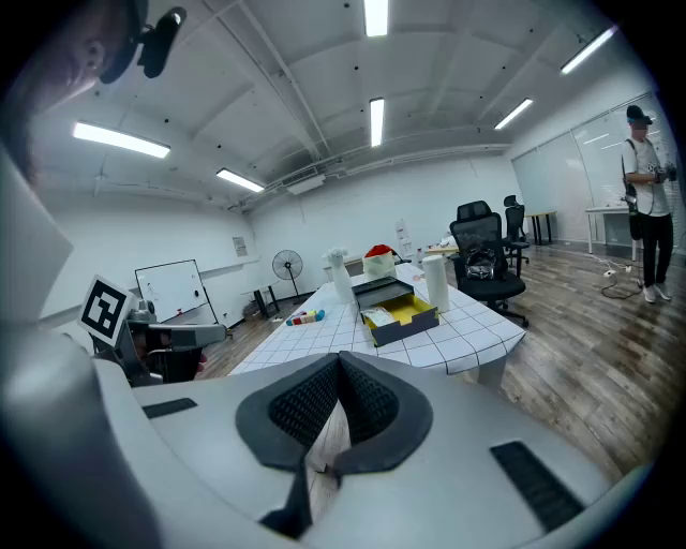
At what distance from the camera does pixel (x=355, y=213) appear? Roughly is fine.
4.0 m

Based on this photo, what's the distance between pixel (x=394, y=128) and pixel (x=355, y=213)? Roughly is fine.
2.3 m

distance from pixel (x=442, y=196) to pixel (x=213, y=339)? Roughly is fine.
4.7 m

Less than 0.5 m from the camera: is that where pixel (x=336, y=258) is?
no

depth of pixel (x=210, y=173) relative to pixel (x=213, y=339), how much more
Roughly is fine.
2.3 m

